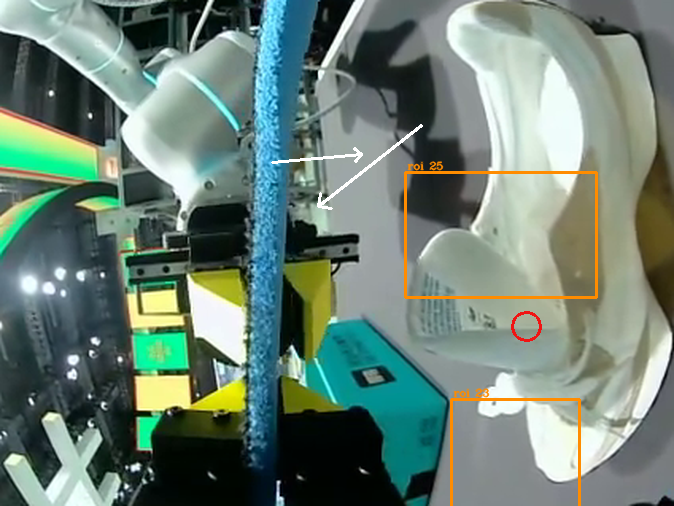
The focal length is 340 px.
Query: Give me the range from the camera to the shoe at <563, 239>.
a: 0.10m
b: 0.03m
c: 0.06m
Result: a
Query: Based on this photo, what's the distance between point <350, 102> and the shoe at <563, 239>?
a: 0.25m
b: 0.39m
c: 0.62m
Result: c
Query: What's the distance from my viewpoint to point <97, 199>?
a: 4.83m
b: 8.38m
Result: a
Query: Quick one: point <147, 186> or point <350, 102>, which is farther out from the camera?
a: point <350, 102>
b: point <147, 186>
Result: b
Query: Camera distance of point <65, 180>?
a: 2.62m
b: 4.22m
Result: b
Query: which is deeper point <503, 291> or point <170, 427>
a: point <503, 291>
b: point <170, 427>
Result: a
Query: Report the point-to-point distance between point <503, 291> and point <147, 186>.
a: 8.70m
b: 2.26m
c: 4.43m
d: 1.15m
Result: b
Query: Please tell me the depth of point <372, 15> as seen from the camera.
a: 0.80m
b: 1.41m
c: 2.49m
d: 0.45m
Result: d
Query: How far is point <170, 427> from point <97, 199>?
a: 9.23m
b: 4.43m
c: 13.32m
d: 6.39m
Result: d
